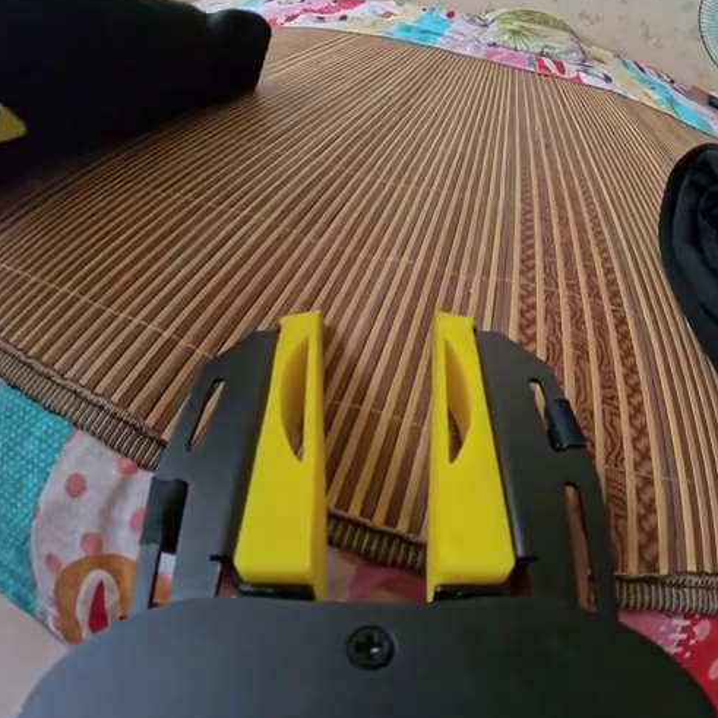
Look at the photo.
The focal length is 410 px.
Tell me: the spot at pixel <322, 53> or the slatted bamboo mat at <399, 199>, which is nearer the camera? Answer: slatted bamboo mat at <399, 199>
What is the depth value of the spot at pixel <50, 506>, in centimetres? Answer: 12
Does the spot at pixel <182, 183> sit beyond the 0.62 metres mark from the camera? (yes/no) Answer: No.
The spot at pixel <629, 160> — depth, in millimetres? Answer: 378
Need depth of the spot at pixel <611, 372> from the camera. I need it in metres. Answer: 0.18
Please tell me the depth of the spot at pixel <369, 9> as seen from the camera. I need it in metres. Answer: 1.09
